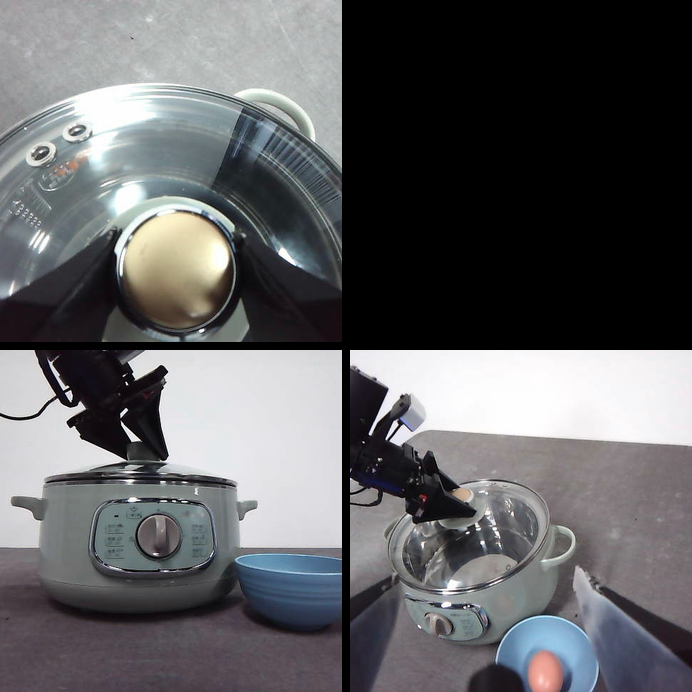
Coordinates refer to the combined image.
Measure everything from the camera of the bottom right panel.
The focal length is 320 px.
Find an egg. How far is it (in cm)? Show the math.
Pixel: (547, 671)
Edges: (527, 671), (563, 671)
Size in pixels = 563 - 527 = 36 px
Actual size ~ 4.3 cm
Distance from the camera = focal length * actual size / size in pixels = 320 * 4.3 / 36 = 38.2 cm
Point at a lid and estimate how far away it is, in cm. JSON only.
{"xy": [492, 527], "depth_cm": 53.7}
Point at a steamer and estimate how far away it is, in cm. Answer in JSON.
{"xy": [521, 592], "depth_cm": 40.4}
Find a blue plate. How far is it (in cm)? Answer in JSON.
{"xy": [514, 652], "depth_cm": 41.6}
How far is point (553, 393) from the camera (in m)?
0.82
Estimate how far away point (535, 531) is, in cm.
45.4
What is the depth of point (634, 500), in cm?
63.7
